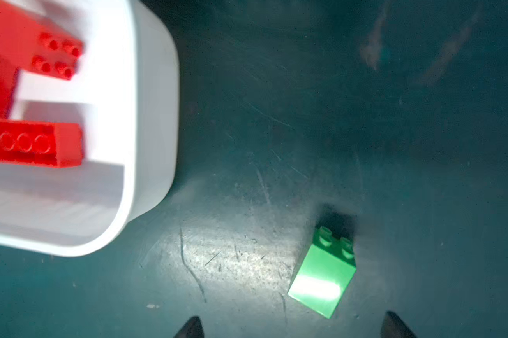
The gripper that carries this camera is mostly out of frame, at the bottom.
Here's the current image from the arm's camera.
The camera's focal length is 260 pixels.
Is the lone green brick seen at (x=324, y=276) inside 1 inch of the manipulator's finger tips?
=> Nope
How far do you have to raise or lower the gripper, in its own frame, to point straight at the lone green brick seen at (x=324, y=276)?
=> 3.9 cm down
